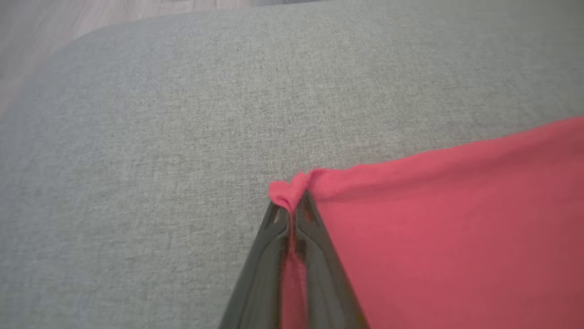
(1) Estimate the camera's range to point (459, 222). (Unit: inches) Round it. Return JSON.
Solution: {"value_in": 4}
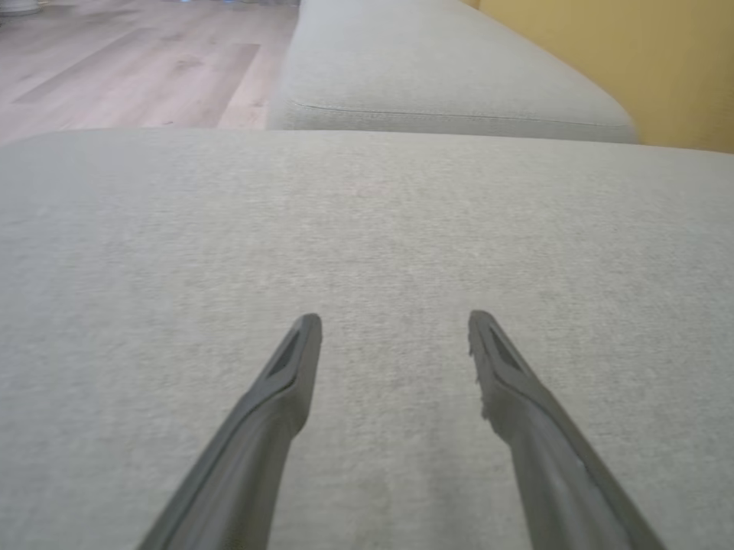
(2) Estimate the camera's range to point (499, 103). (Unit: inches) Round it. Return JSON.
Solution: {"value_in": 20}
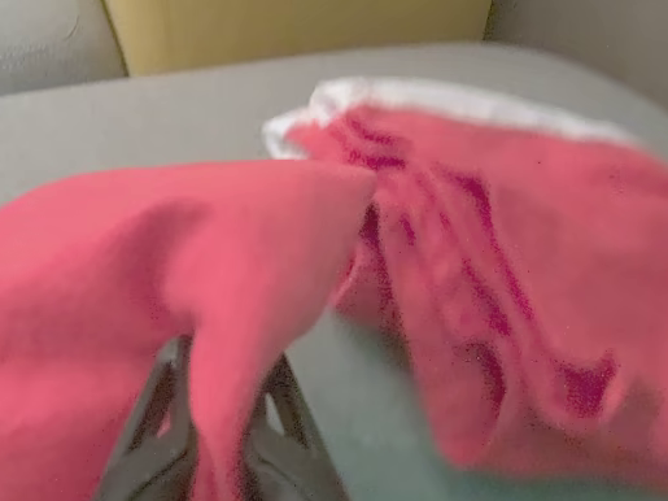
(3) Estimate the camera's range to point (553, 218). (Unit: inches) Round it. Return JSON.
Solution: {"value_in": 7}
